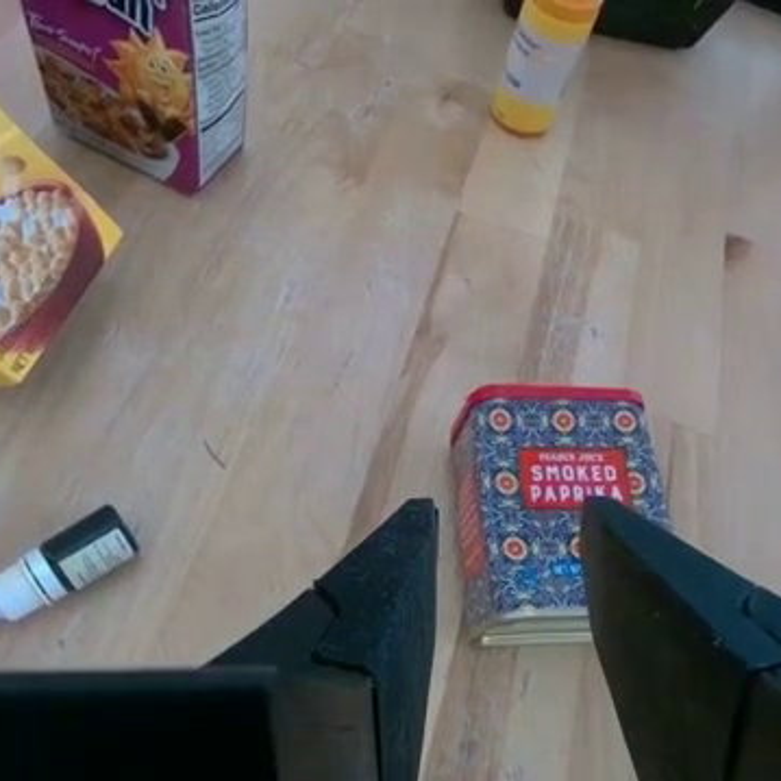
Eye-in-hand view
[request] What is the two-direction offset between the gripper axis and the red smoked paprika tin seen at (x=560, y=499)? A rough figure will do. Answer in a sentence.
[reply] It's 29 millimeters right and 54 millimeters down in the gripper's frame.
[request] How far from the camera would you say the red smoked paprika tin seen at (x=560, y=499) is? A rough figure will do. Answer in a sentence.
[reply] Seen from the camera, the red smoked paprika tin seen at (x=560, y=499) lies at a depth of 230 millimeters.
